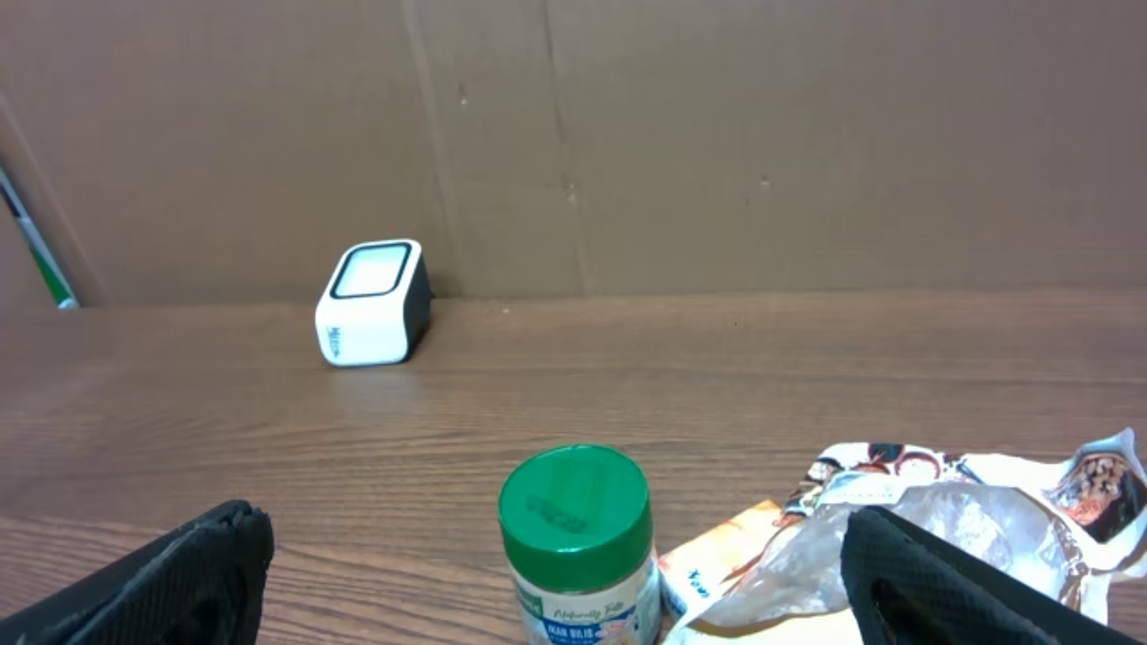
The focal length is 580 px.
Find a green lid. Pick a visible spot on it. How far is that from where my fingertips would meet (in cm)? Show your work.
Where the fingertips would meet: at (567, 533), depth ≈ 9.5 cm
Green lid: at (576, 518), depth ≈ 24.0 cm
Ahead = object depth - fingertip depth = 24.0 - 9.5 = 14.5 cm
Right of the fingertips ≈ 0.3 cm
Down from the fingertips ≈ 4.7 cm
Distance = sqrt(ahead^2 + right^2 + down^2) = sqrt(14.5^2 + 0.3^2 + 4.7^2) = 15.2 cm
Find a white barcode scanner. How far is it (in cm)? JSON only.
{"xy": [371, 312], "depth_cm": 55.0}
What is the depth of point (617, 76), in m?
0.556
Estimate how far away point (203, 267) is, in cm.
79.5
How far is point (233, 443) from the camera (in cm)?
47.7
